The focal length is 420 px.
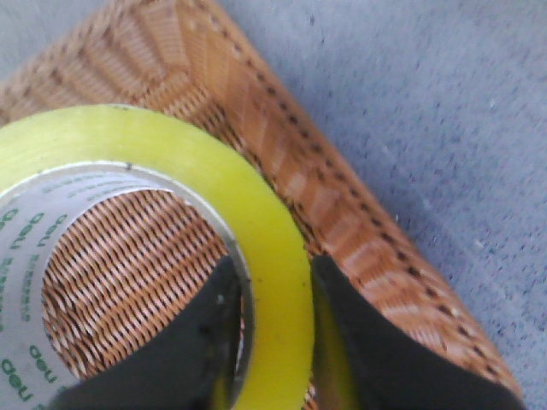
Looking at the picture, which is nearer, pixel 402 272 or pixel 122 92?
pixel 402 272

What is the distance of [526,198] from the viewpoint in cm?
28.2

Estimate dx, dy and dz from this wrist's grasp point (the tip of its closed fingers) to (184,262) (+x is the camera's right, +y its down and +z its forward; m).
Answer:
(-0.062, 0.019, 0.178)

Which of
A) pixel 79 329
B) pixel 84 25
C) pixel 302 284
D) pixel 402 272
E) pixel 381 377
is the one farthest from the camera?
pixel 79 329

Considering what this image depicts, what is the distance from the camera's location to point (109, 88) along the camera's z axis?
1.009 ft

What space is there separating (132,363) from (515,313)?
278mm

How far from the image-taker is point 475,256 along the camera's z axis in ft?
0.921

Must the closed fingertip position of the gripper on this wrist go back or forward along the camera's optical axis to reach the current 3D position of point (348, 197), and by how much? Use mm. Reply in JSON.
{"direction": "forward", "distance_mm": 115}

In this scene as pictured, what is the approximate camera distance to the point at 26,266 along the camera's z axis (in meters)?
0.138

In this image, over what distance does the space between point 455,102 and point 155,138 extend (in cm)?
25.6

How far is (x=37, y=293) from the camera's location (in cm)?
14.5

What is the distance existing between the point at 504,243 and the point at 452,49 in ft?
0.456

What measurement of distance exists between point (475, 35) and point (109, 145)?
29.1 centimetres

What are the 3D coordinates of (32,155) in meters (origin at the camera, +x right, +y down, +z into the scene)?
(-0.055, -0.008, 0.098)

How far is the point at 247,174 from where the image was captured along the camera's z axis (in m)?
0.104

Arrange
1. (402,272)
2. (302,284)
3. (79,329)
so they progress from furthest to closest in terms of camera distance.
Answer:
(79,329) > (402,272) > (302,284)

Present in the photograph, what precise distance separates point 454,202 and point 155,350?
0.262m

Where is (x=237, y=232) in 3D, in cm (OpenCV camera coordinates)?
(-0.9, 1.0, 9.8)

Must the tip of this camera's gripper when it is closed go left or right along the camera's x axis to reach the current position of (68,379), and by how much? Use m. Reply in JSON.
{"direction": "left", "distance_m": 0.068}

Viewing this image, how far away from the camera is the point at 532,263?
27.5cm

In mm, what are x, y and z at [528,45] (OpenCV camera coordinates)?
(177, -99, 296)

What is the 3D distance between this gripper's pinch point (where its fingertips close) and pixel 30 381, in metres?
0.080

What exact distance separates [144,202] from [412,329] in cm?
19.6

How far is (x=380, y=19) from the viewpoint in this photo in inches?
12.42

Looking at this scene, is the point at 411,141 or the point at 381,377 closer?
the point at 381,377

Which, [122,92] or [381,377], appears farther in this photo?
[122,92]

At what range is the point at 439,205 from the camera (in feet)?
0.947
